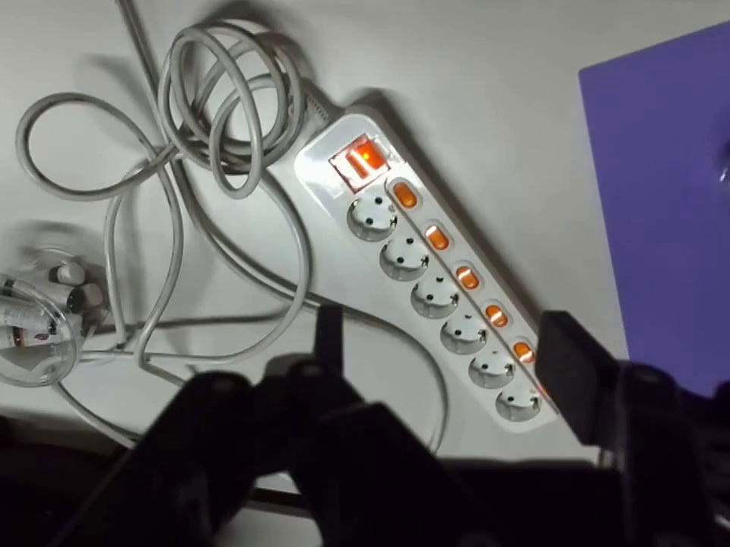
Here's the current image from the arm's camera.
### What's the range from the camera to the spot at [540, 413]?
A) 961mm
B) 496mm
B

### what's the real distance the larger red-orange main switch seen at [361, 162] to the white power strip seen at [341, 194]
A) 14mm
B) 30mm
C) 64mm
D) 136mm
B

### Quick one: depth of the white power strip seen at [341, 194]?
A) 205mm
B) 427mm
C) 296mm
B

### Is the gap between the camera and the larger red-orange main switch seen at [361, 162] smaller than 300mm?
A) Yes
B) No
B

